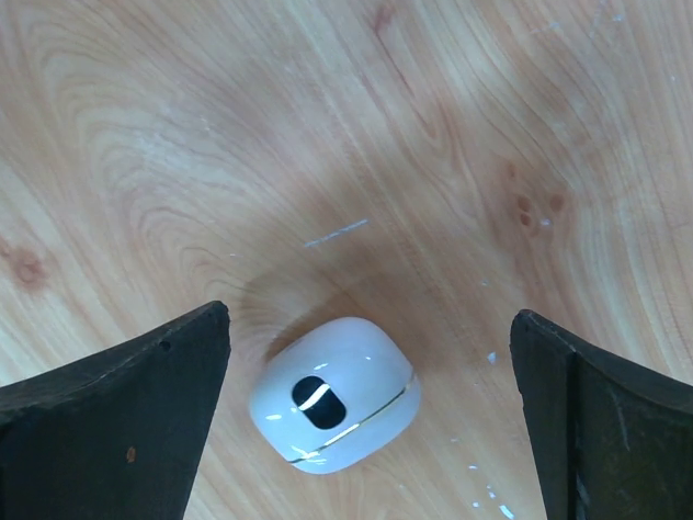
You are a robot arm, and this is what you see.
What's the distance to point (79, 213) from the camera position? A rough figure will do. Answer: Approx. 160 millimetres
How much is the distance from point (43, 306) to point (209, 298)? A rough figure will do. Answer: Approx. 58 millimetres
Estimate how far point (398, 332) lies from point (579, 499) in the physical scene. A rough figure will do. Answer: Approx. 82 millimetres
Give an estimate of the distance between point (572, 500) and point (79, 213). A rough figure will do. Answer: Approx. 163 millimetres
